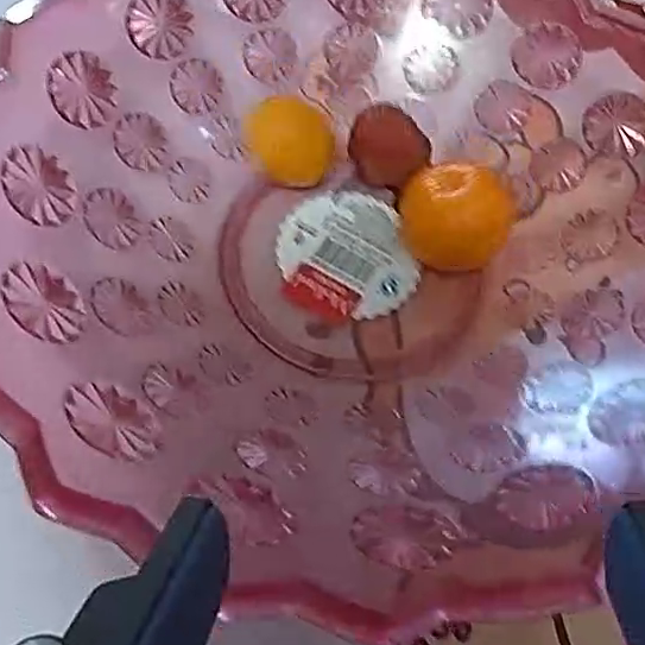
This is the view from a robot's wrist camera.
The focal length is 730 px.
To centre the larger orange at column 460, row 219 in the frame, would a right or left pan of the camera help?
right
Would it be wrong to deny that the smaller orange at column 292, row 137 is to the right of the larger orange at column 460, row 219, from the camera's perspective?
no
